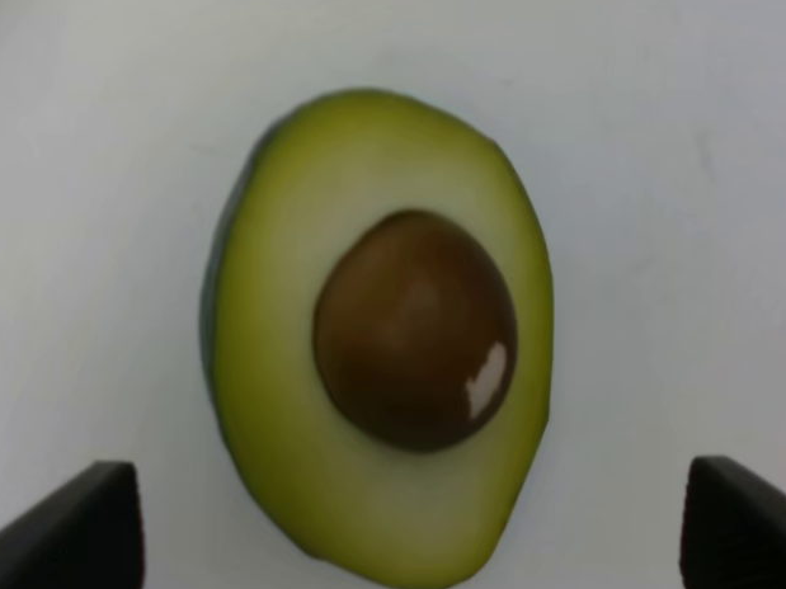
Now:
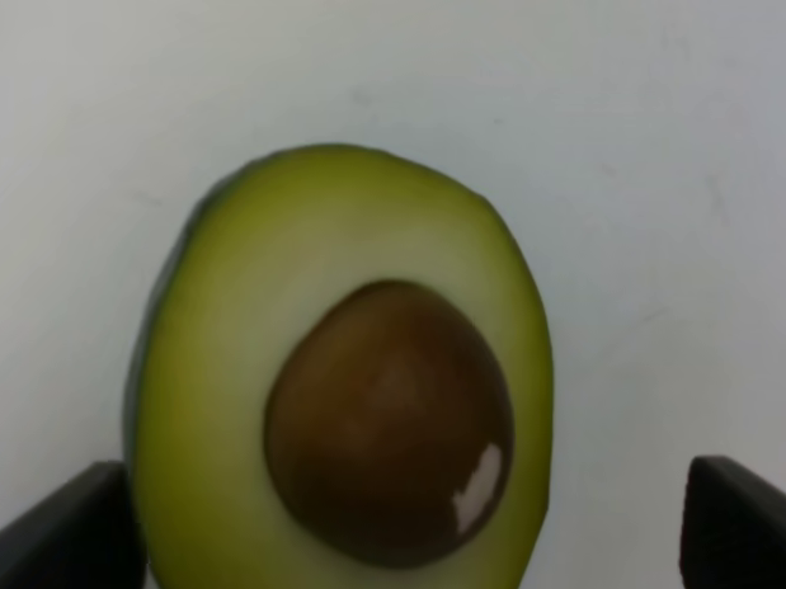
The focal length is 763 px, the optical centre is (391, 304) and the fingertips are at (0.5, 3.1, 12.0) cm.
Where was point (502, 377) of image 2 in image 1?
[508, 292]
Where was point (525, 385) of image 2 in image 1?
[529, 310]
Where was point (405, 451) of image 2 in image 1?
[427, 345]
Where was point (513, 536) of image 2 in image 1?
[519, 437]
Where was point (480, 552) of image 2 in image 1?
[488, 443]
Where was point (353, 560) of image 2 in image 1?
[383, 443]
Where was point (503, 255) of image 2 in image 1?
[510, 193]
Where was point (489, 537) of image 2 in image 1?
[496, 430]
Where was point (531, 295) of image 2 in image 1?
[534, 228]
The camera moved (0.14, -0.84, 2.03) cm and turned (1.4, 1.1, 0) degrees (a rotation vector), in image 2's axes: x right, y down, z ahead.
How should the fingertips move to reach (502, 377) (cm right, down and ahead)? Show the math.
In image 1: (508, 292)
Lens distortion: small
Without the rotation = (508, 292) rotated by (-1.4, -1.1, 0) degrees = (493, 311)
Disparity in y = 311 - 377 = -66 px
Pixels from centre = 311 - 304 = 7 px
Depth = (focal length × move down - pixels from centre × move ahead) / disparity = (763 × (-0.84) - 7 × 2.03) / (-66) = (-640.92 - 14.21) / (-66) = -655.13 / (-66) = 9.9 cm
Right of the camera = (x - centre x) × depth / focal length = (502 - 391) × 9.9 / 763 = 1.4 cm
Down from the camera = (y - centre y) × depth / focal length = (377 - 304) × 9.9 / 763 = 0.9 cm
Offset = (right, down, depth) - fingertips = (1.4, 0.9, 9.9) - (0.5, 3.1, 12.0) = (0.9, -2.2, -2.1) cm
Would closing now pinch that exact spot? no
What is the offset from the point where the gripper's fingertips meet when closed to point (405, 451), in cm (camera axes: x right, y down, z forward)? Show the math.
In image 1: (427, 345)
Lens distortion: small
Without the rotation = (427, 345) rotated by (-1.4, -1.1, 0) degrees = (412, 364)
Disparity in y = 364 - 451 = -87 px
Pixels from centre = 364 - 304 = 60 px
Depth = (focal length × move down - pixels from centre × move ahead) / disparity = (763 × (-0.84) - 60 × 2.03) / (-87) = (-640.92 - 121.8) / (-87) = -762.72 / (-87) = 8.8 cm
Right of the camera = (x - centre x) × depth / focal length = (405 - 391) × 8.8 / 763 = 0.2 cm
Down from the camera = (y - centre y) × depth / focal length = (451 - 304) × 8.8 / 763 = 1.7 cm
Offset = (right, down, depth) - fingertips = (0.2, 1.7, 8.8) - (0.5, 3.1, 12.0) = (-0.3, -1.4, -3.2) cm
Would closing now pinch that exact spot? no
